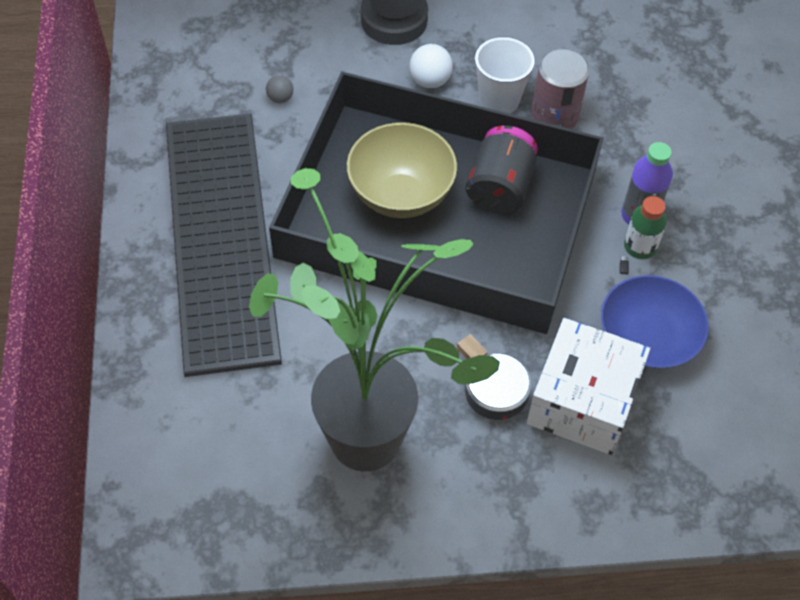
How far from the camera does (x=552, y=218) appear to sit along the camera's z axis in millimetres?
1706

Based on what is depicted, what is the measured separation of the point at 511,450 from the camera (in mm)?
1515

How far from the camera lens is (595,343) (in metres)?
1.505

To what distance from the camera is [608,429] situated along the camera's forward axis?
4.794 feet

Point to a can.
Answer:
(560, 88)

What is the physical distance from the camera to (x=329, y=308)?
1.166m

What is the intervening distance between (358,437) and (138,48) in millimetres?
825

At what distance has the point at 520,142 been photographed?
5.494ft

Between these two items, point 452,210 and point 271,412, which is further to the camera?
point 452,210

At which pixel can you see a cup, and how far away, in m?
(505, 66), 1.808 m

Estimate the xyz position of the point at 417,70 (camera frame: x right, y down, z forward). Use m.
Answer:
(0.027, -0.350, 1.794)

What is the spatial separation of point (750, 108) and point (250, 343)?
86.3cm

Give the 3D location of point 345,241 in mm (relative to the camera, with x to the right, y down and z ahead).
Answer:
(-59, -63, 1266)

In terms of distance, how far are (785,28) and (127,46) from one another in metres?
1.064

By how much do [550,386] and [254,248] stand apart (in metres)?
0.469

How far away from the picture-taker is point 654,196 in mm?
1635

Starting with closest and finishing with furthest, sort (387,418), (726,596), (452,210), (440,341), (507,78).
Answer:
(440,341), (387,418), (452,210), (507,78), (726,596)

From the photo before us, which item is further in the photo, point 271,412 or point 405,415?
point 271,412

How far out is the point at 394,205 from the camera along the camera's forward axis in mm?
1709
